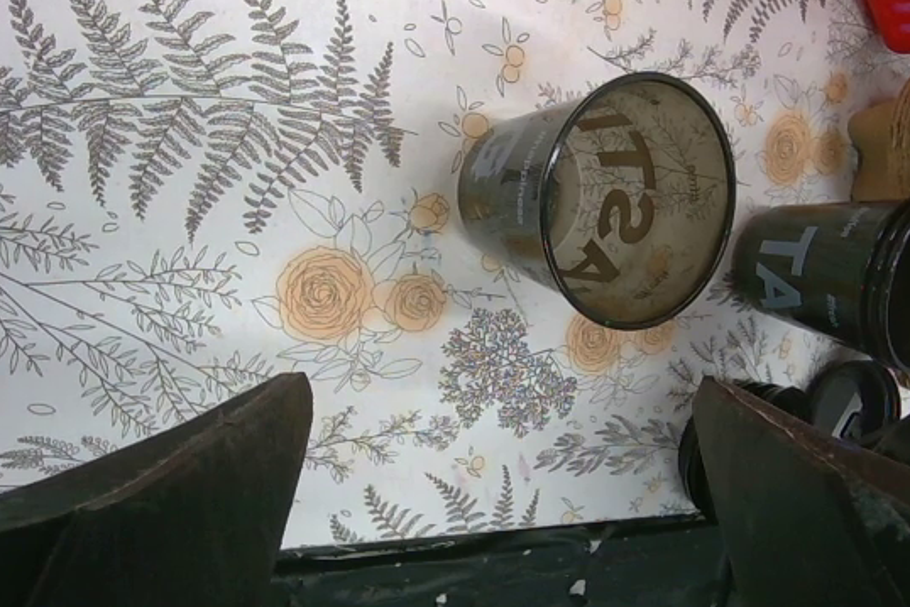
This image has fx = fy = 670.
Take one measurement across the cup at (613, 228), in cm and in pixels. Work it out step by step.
Real size: about 8.4 cm
Edge pixels: (566, 103), (650, 325)
Size in the image = sqrt((650 - 566)^2 + (325 - 103)^2) = 237 px
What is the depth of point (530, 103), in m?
0.305
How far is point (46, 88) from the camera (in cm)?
21.3
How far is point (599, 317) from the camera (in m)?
0.231
